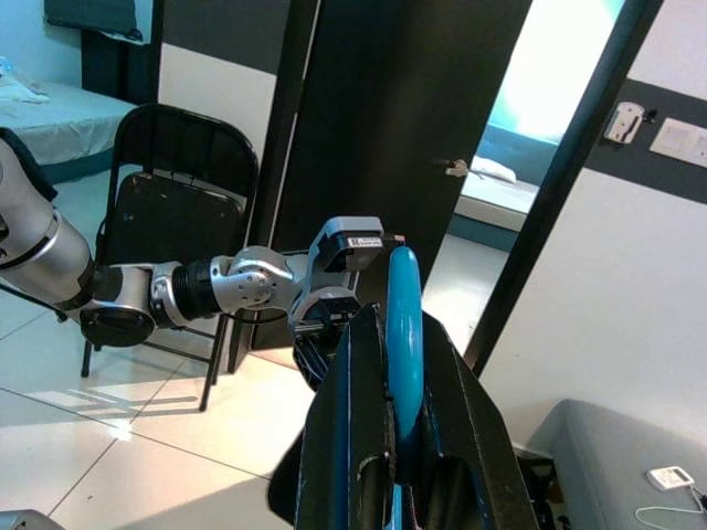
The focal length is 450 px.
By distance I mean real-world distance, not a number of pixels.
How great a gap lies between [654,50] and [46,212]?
46.29 inches

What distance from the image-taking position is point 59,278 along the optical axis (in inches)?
14.82

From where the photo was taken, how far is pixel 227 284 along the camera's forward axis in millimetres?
466

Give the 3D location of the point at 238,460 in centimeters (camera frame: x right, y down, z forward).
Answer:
(-31.5, 54.6, 121.4)

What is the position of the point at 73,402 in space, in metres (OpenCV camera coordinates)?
(-0.796, 0.399, 1.258)

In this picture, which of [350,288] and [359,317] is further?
[350,288]

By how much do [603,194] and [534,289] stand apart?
303 mm

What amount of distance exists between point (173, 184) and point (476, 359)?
0.996m

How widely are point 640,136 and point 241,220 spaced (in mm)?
1008

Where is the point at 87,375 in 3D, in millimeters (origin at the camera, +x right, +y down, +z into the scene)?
(-811, 348, 1352)

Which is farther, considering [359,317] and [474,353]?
[474,353]

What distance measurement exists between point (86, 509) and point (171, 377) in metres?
0.447

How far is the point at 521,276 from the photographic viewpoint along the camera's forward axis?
123.1 centimetres

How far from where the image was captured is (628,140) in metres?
1.037

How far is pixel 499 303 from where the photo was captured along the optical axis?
4.231 ft

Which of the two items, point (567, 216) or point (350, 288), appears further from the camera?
point (567, 216)

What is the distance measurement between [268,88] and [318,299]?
88.6 cm

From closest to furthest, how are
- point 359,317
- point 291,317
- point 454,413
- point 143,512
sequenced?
1. point 454,413
2. point 359,317
3. point 291,317
4. point 143,512

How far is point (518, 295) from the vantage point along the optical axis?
1.246m

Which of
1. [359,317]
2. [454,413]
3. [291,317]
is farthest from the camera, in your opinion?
[291,317]

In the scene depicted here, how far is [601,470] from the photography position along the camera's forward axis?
105.7cm

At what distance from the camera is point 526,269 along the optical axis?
4.005ft

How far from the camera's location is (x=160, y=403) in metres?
1.319
